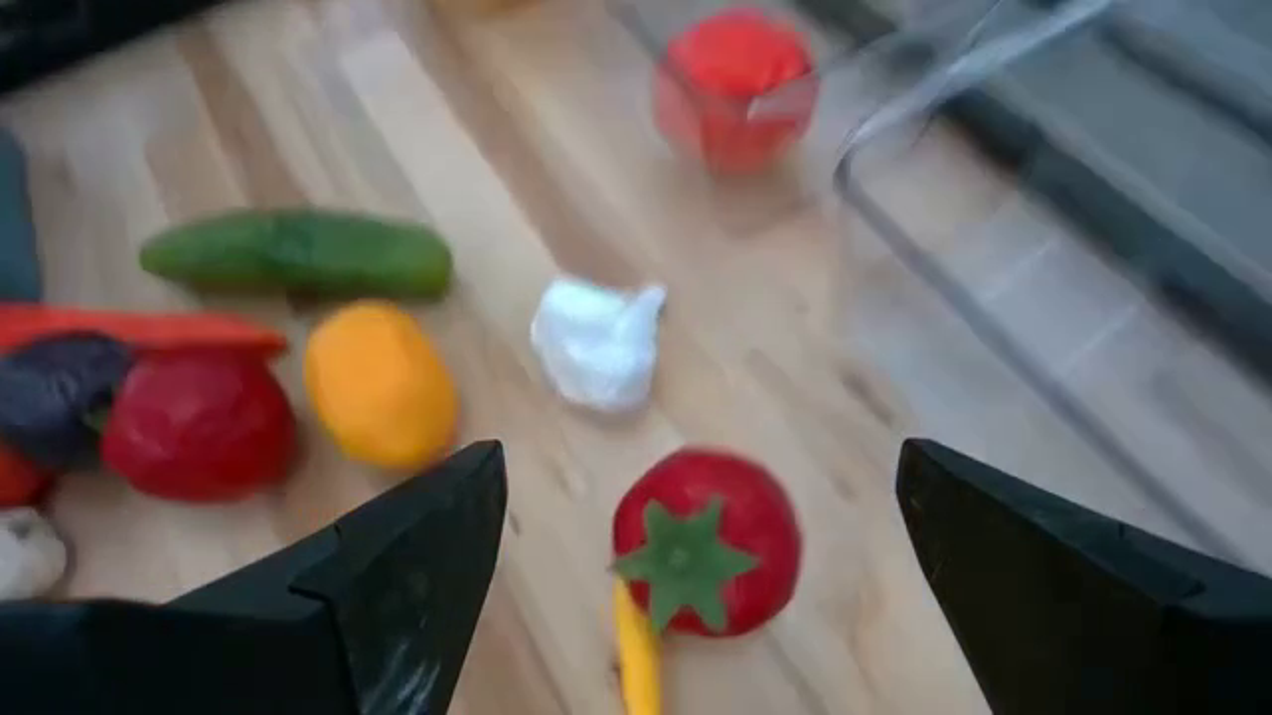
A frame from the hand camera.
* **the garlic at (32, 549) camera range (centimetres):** 26.6
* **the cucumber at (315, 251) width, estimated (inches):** 1.6
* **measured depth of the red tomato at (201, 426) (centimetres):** 25.0
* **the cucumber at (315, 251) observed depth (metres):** 0.314
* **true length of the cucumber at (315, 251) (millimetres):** 161
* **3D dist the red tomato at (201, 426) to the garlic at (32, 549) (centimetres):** 9.8
